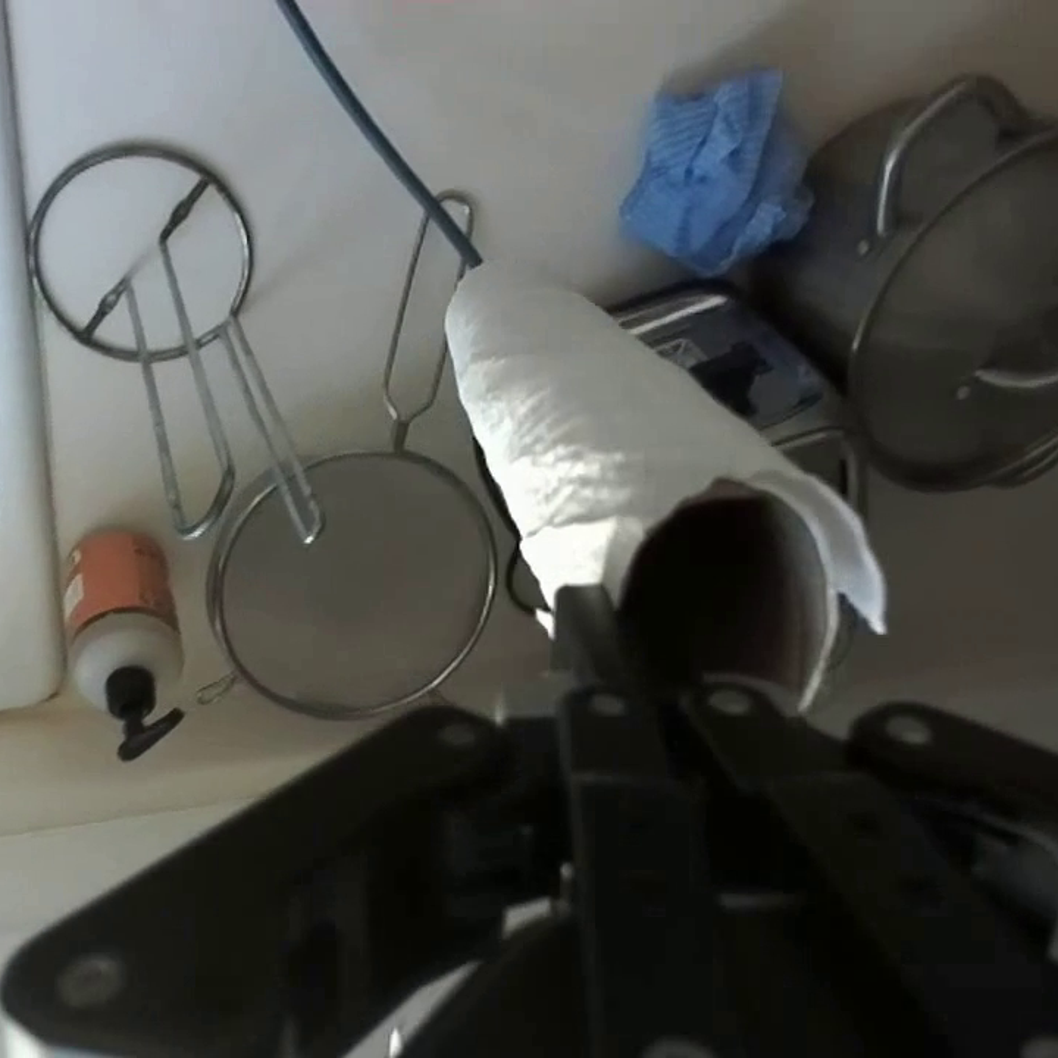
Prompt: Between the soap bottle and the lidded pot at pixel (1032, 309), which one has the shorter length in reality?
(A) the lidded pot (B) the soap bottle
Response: (B)

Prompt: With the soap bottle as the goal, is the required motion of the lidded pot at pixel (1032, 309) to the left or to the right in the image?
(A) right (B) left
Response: (B)

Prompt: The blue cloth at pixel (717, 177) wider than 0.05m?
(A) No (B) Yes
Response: (B)

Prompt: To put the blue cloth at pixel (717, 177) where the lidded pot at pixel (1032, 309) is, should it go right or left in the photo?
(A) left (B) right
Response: (B)

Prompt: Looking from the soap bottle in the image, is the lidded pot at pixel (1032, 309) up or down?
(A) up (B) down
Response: (A)

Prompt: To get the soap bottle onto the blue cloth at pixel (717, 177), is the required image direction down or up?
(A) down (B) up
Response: (B)

